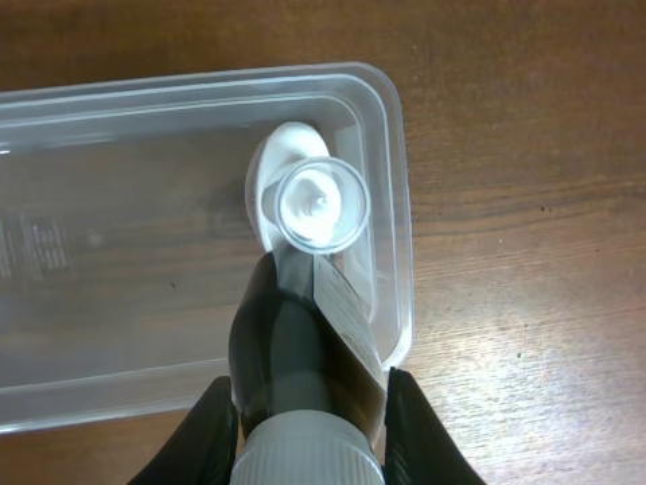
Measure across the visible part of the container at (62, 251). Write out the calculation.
Actual size: about 21.0 cm
Edges: (111, 83), (143, 412)
Size in pixels = sqrt((143 - 111)^2 + (412 - 83)^2) = 331 px
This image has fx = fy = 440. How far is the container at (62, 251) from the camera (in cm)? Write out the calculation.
Distance from the camera = focal length * actual size / size in pixels = 440 * 21.0 / 331 = 27.9 cm
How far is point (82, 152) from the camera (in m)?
0.261
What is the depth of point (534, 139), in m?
0.285
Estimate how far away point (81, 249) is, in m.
0.270
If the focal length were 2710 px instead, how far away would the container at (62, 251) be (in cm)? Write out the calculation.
Distance from the camera = focal length * actual size / size in pixels = 2710 * 21.0 / 331 = 171.9 cm
